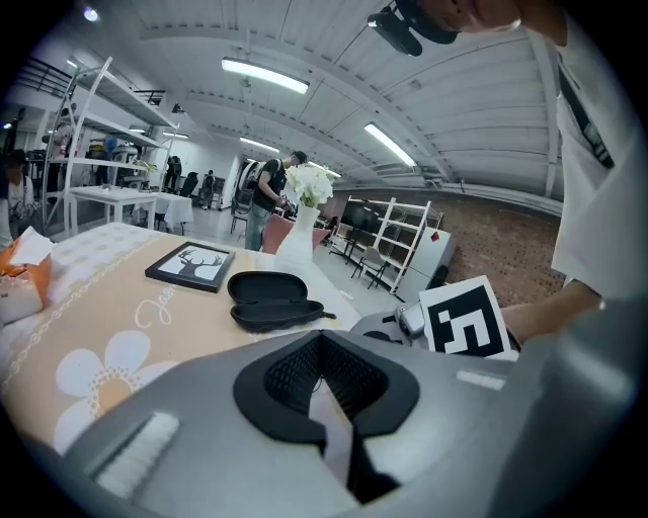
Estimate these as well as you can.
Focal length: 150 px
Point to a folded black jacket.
No folded black jacket in view, so I can't say.
